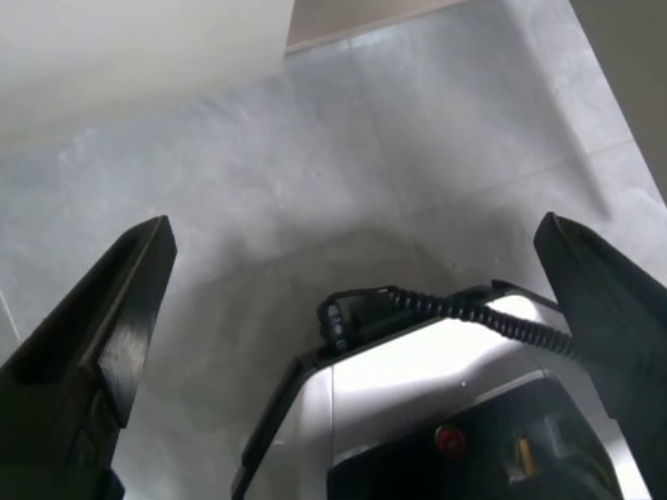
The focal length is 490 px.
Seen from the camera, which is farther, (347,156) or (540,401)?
(347,156)

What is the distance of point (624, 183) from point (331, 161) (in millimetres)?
477

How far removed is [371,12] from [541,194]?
386 mm

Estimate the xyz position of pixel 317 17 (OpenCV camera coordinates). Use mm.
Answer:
(-19, -270, 570)

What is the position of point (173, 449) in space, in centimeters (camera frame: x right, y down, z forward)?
(-22.5, 28.1, 67.8)

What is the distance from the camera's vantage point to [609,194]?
0.787m

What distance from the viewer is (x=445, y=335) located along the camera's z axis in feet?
1.566

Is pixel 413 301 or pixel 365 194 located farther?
pixel 365 194

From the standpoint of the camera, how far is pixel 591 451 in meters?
0.515

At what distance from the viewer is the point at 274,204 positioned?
2.266ft

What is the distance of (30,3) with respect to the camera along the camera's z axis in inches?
11.43

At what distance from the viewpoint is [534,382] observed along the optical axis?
1.673 feet

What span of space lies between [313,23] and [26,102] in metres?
0.316

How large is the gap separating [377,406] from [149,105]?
1.387 ft

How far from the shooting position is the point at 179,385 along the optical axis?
0.675 metres

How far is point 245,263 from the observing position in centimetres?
68.6

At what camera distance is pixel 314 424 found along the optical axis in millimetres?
471

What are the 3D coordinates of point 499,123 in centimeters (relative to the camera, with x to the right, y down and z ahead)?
(25.3, -19.3, 75.4)

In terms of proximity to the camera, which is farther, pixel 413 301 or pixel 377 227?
pixel 377 227

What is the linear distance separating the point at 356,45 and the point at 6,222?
53.4 centimetres

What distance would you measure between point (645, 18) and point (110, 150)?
671 mm
